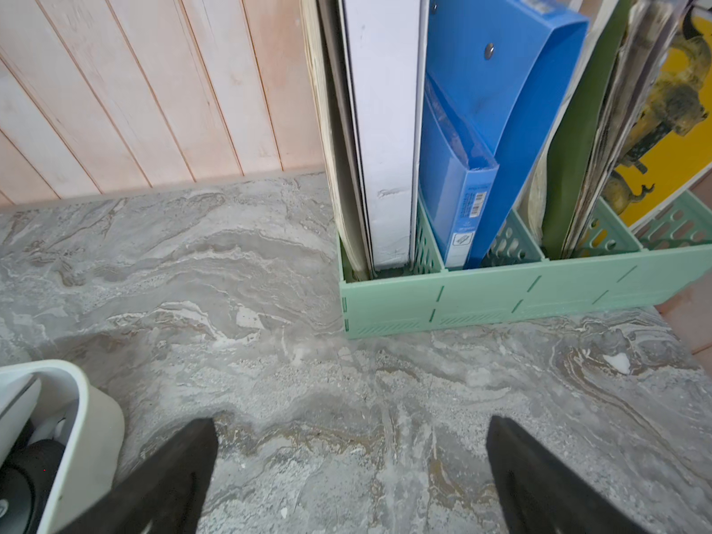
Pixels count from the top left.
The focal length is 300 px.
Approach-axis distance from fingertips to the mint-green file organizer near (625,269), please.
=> 15.9cm
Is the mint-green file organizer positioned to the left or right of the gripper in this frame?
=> right
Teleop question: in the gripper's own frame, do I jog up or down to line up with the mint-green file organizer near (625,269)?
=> down
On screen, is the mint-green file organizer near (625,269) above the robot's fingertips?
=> yes
